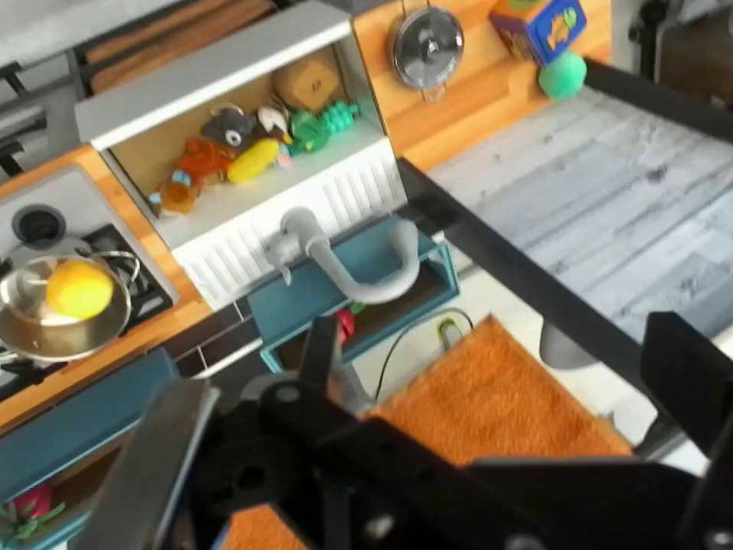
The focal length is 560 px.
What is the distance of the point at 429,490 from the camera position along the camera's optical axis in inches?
3.38

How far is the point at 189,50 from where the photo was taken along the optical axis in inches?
28.53

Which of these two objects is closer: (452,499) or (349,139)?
(452,499)

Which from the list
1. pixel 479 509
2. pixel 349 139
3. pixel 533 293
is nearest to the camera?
pixel 479 509

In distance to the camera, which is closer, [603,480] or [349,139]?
[603,480]

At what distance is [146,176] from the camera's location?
0.698 m

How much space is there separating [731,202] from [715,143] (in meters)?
0.113

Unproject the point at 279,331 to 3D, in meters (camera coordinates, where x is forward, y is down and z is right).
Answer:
(0.678, 0.068, -0.103)

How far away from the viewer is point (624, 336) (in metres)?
0.506

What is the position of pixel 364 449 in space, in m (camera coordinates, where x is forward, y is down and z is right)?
(0.096, 0.030, 0.000)

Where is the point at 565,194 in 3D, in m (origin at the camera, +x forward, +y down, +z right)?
(0.695, -0.102, 0.252)

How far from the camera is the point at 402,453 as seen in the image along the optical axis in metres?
0.095

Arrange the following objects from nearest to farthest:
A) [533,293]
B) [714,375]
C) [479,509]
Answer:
[479,509]
[714,375]
[533,293]

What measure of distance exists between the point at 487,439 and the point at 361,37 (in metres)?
0.508

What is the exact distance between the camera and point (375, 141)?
72.9 centimetres

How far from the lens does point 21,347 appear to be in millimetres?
600

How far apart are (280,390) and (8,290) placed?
588 millimetres

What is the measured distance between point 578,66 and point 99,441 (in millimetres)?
764

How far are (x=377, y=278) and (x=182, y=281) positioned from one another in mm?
248

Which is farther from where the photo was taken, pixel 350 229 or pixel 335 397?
pixel 350 229

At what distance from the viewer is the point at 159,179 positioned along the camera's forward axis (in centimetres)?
70.7

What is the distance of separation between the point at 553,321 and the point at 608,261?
9.3 cm

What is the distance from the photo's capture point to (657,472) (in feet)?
0.305
